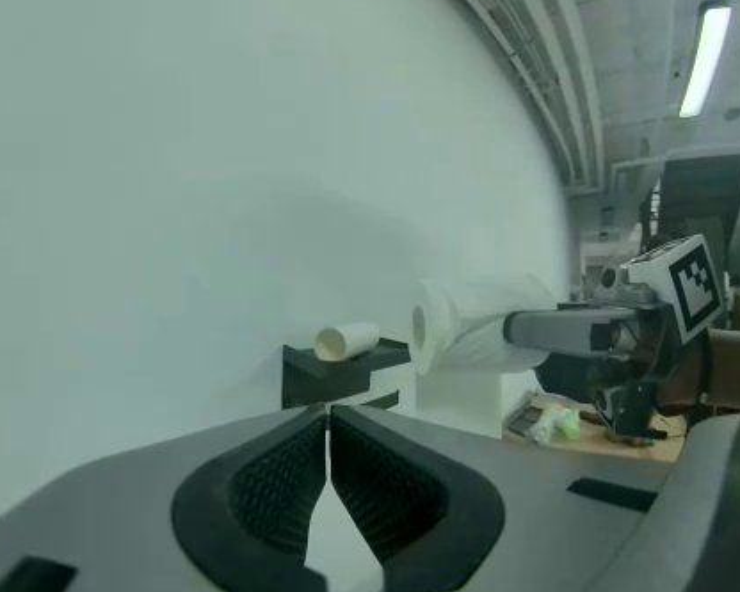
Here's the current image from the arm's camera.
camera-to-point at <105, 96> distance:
0.163 meters
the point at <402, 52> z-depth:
0.552 meters
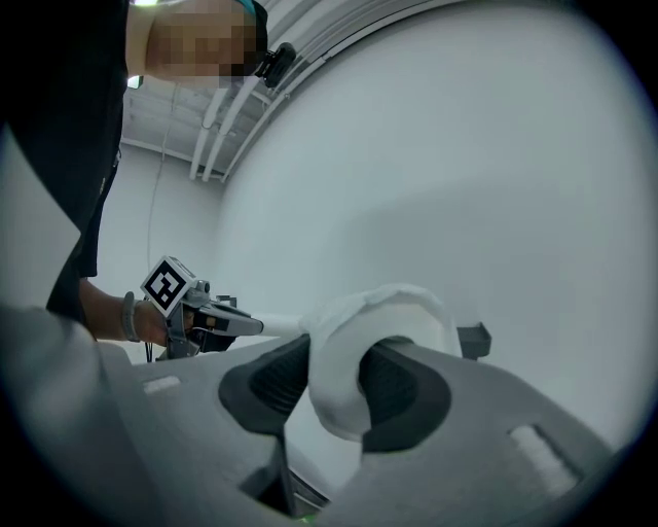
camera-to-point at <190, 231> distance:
1.527 meters
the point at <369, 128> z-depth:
0.379 meters
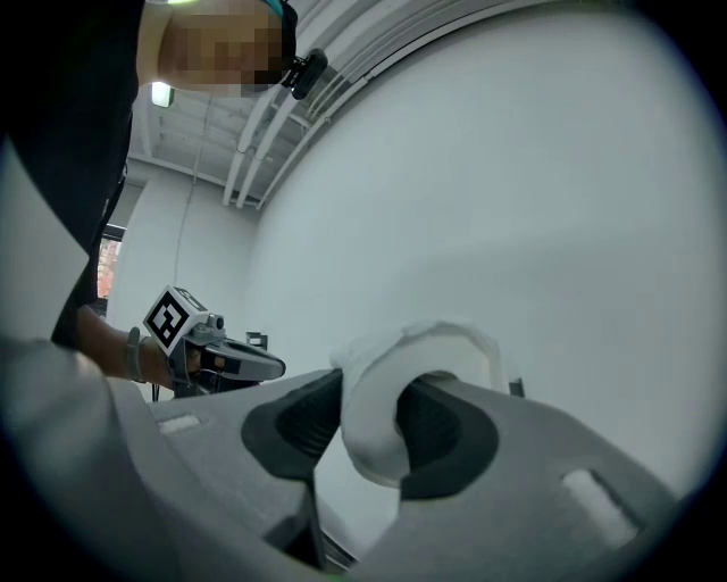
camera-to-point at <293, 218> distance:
0.977 meters
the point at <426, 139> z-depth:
0.389 meters
